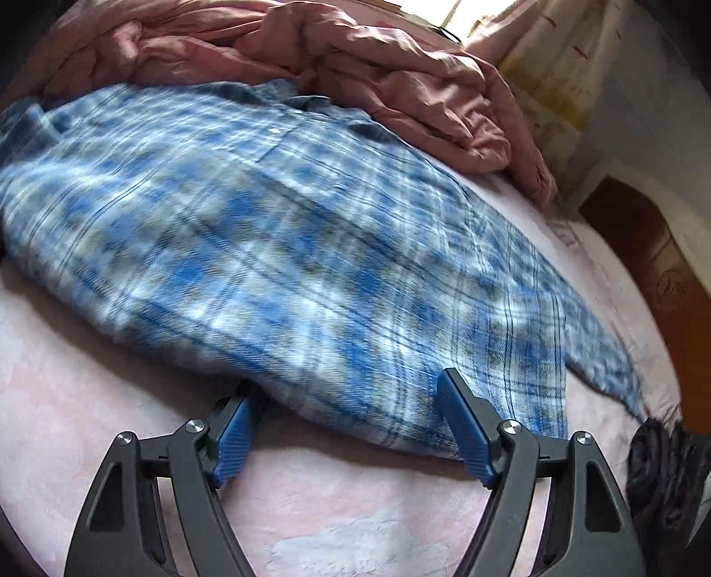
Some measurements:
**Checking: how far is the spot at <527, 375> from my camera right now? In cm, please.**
15.0

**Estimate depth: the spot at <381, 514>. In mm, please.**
85

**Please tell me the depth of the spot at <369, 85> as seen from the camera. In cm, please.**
39.9

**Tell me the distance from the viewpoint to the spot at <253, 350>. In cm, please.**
9.4

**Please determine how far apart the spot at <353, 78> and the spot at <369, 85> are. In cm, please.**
3.6

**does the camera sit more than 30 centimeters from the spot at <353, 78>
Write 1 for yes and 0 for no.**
1

